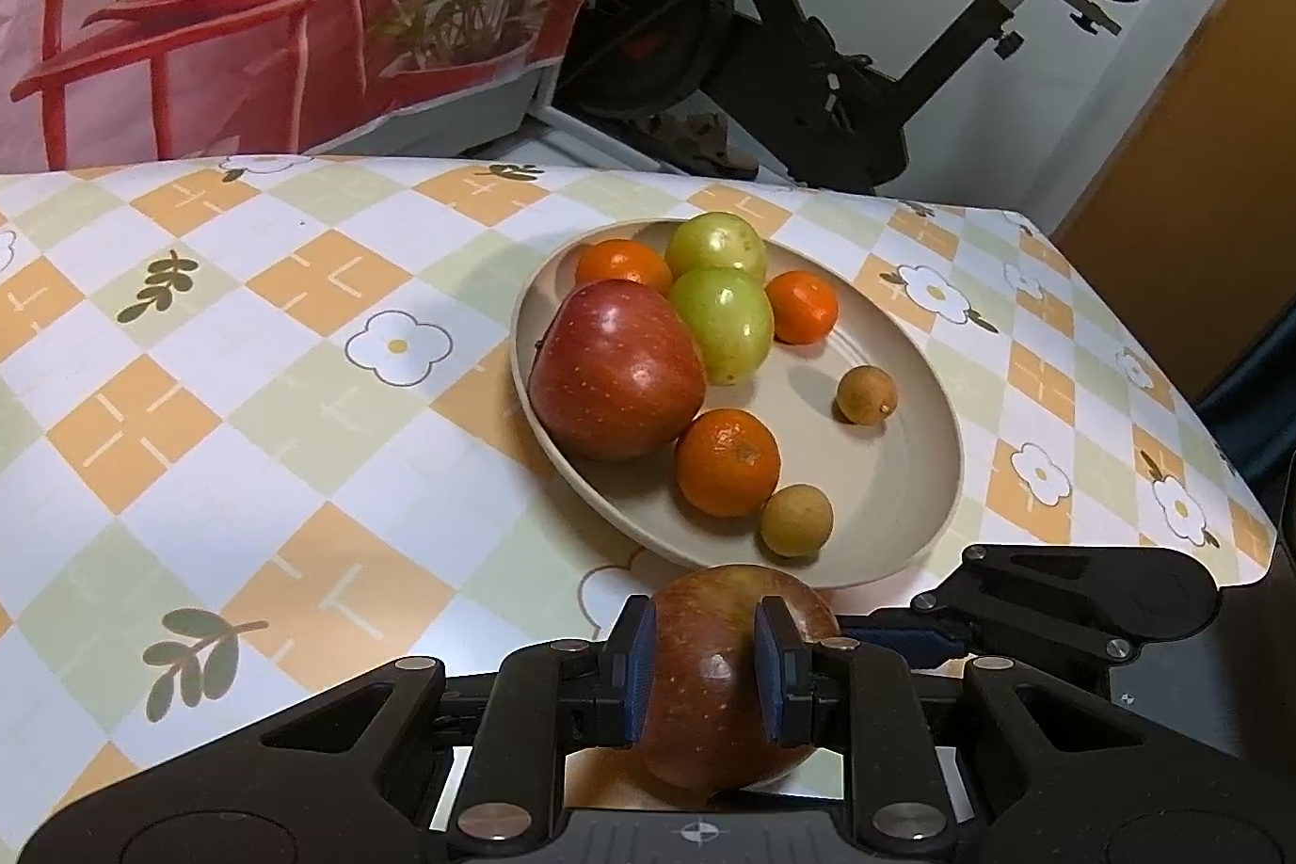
I'm curious how wide the red apple at (618, 375) is.
Answer:
6 centimeters
In this image, which is closer: the red apple at (618, 375) or the pale round bowl?
Answer:
the red apple
What's the distance to the exercise bike from the camera position?
Answer:
112 centimeters
